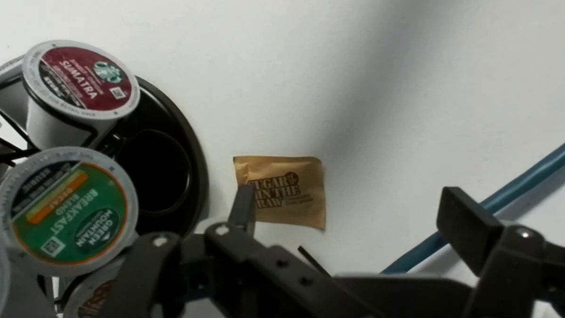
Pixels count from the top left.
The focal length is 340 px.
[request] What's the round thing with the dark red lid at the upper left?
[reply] It's a Starbucks Sumatra coffee pod.
[request] Determine whether the brown sachet at (281, 192) or the counter at (420, 85) is closer to the camera. Reply in plain English.
[reply] The counter, it seems.
[request] Measure the straight-line distance from point (142, 32) to point (531, 257). Measure in meters. Reply in plain English.
[reply] Roughly 0.25 metres in a straight line.
[request] Verify: point (113, 134) has smaller depth from the camera than point (267, 208).
[reply] Yep.
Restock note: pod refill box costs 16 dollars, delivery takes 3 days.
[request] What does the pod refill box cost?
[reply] 16 dollars
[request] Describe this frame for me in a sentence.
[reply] A wrist-camera view of a white surface with a small brown packet near a black gripper, a dark rack of coffee pods on the left and a blue cable on the right.
[request] What's the straight distance from the counter at (420, 85) over to the brown sachet at (281, 192) (meters)? Reply in plain English.
[reply] Estimated: 0.11 metres.
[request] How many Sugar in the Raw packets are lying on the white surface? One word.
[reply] One
